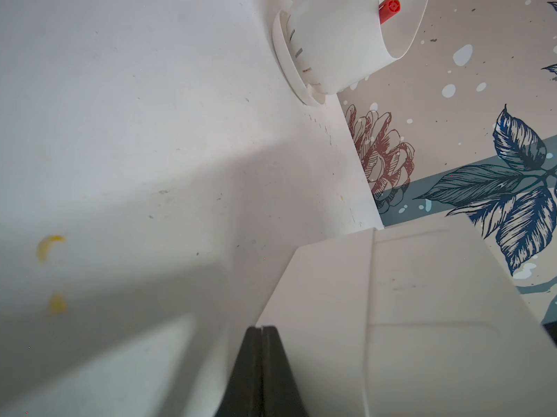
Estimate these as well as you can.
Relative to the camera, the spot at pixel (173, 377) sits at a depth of 87 mm.
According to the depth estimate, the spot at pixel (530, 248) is 529 mm from the camera.
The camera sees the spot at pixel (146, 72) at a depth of 110 mm.
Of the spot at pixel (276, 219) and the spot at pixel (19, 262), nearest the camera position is the spot at pixel (19, 262).
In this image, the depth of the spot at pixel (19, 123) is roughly 66 mm.
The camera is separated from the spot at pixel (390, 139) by 584 mm.
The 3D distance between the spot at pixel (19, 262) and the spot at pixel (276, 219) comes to 135 mm.
